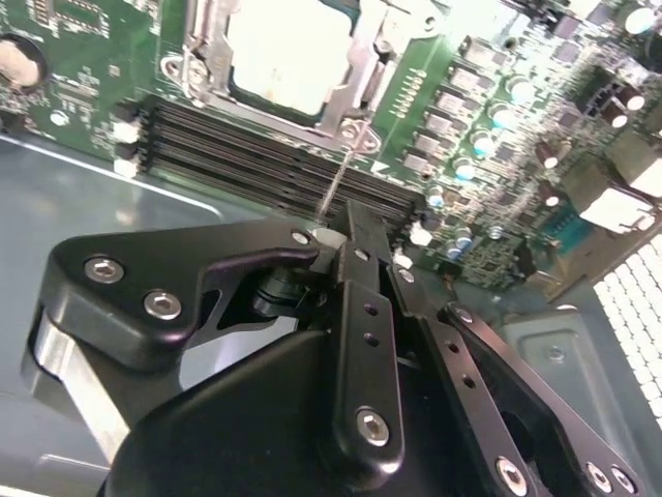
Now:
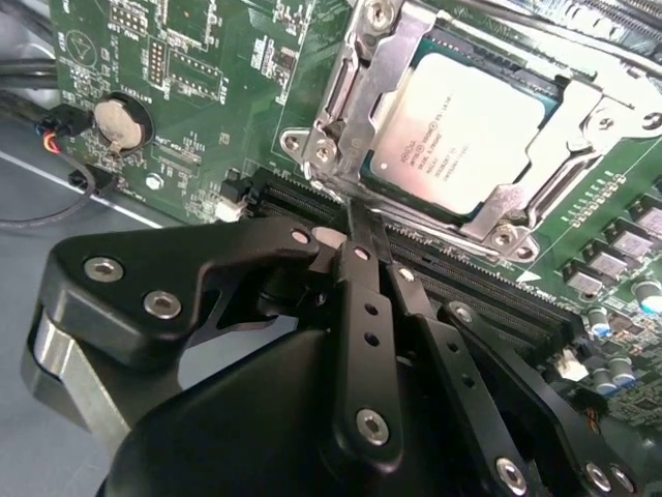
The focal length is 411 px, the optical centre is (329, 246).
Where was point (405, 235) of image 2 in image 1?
[279, 141]
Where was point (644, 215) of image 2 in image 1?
[440, 99]
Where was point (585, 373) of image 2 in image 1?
[430, 237]
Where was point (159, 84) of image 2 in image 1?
[47, 23]
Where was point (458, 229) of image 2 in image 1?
[314, 130]
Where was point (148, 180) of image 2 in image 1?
[53, 117]
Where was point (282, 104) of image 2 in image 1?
[157, 34]
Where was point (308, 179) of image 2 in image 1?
[190, 99]
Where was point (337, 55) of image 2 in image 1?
out of view
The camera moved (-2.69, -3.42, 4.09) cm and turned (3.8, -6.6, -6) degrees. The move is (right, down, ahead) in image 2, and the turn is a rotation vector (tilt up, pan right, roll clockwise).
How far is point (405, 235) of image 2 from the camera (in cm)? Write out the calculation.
In image 1: (279, 141)
Lens distortion: small
Corrected for the turn = (279, 141) rotated by (-3.8, 6.6, 6) degrees = (336, 168)
Disparity in x = 336 - 405 = -69 px
Pixels from centre = 336 - 329 = 7 px
Depth = (focal length * move right - pixels from centre * move ahead) / disparity = (411 * (-2.69) - 7 * 4.09) / (-69) = (-1105.59 - 28.63) / (-69) = -1134.22 / (-69) = 16.4 cm
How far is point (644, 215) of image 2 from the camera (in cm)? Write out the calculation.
In image 1: (440, 99)
Lens distortion: small
Corrected for the turn = (440, 99) rotated by (-3.8, 6.6, 6) degrees = (504, 139)
Disparity in x = 504 - 644 = -140 px
Pixels from centre = 504 - 329 = 175 px
Depth = (focal length * move right - pixels from centre * move ahead) / disparity = (411 * (-2.69) - 175 * 4.09) / (-140) = (-1105.59 - 715.75) / (-140) = -1821.34 / (-140) = 13.0 cm
